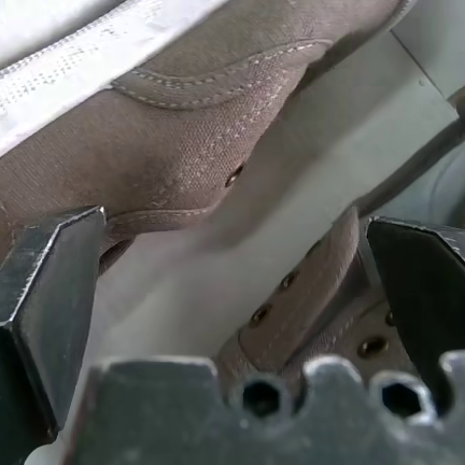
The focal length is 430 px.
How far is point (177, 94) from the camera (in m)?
0.108
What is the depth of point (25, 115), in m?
0.104
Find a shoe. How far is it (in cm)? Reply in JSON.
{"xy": [139, 115], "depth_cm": 11.0}
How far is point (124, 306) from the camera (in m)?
0.152
